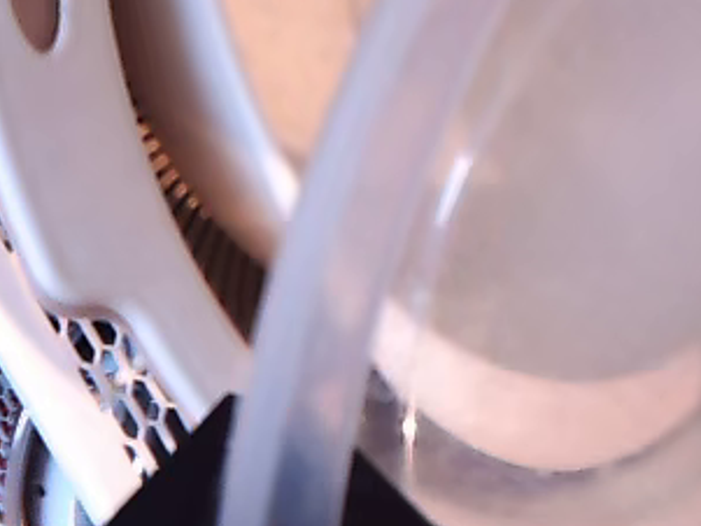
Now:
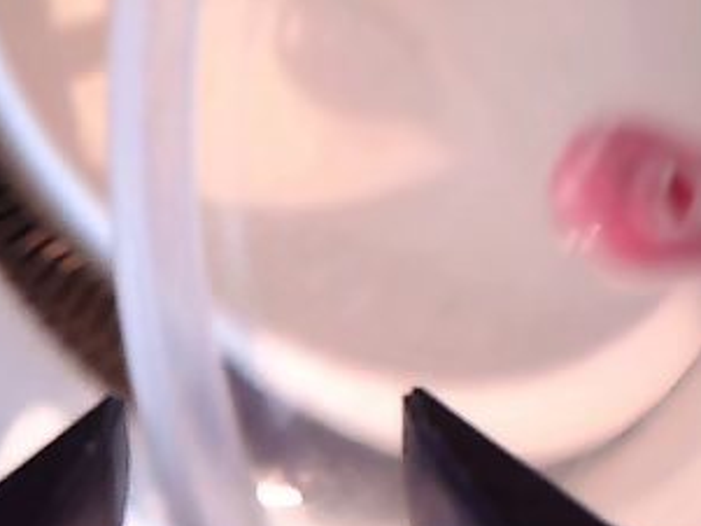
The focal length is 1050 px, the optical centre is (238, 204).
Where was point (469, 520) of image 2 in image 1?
on the gripper
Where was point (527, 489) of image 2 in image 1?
on the gripper
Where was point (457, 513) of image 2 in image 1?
on the gripper
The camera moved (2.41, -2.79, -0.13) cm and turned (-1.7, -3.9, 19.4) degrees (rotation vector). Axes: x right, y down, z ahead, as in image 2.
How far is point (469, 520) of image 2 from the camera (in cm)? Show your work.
Match in image 1: it moves with the camera, so can't triangulate
Depth ≈ 10.3 cm
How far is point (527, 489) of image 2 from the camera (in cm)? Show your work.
Match in image 1: it moves with the camera, so can't triangulate
Depth ≈ 10.2 cm
